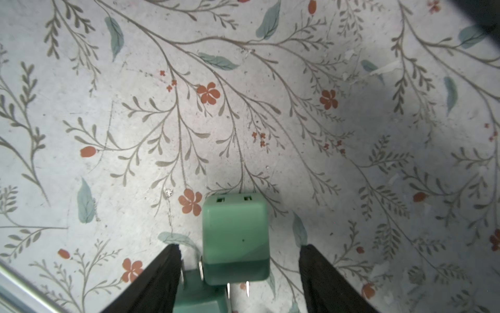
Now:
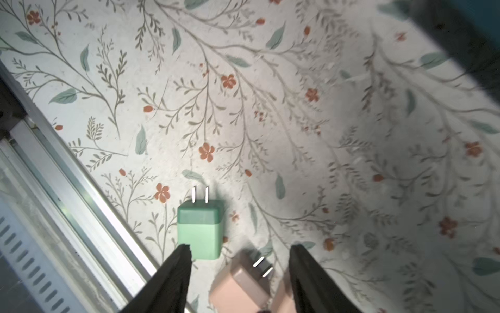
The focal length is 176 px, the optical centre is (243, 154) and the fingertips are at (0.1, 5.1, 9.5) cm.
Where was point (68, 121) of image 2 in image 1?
out of view
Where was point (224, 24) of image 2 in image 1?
[190, 6]
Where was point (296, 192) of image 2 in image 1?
[321, 233]
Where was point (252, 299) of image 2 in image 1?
out of view
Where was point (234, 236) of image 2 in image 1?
[247, 307]
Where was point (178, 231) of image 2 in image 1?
out of view
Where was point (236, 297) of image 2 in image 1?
out of view
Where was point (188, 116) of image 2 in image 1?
[155, 154]
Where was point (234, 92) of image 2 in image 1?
[219, 108]
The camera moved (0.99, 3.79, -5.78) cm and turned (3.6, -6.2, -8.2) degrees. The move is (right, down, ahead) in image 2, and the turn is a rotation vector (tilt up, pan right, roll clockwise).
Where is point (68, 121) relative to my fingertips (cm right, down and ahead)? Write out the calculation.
Same point in image 1: out of view, so can't triangulate
Estimated depth: about 19.5 cm
Right of the camera: about -19.6 cm
Down from the camera: about -3.4 cm
From the fingertips = (right, down, depth) - fingertips = (-19.6, -3.4, 19.5) - (0.1, 5.1, 9.5) = (-19.7, -8.5, 10.0) cm
Is that point where the fingertips would close? no
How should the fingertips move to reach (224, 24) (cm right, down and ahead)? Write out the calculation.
Same point in image 1: (190, 6)
Lens distortion: small
Corrected for the turn = (190, 6) rotated by (-3.6, 6.2, 8.2) degrees = (231, 22)
Disparity in x = 231 - 224 = 7 px, too small to triangulate
Estimated depth: about 18.8 cm
Right of the camera: about -2.0 cm
Down from the camera: about -12.9 cm
From the fingertips = (right, down, depth) - fingertips = (-2.0, -12.9, 18.8) - (0.1, 5.1, 9.5) = (-2.1, -18.0, 9.3) cm
Is that point where the fingertips would close? no
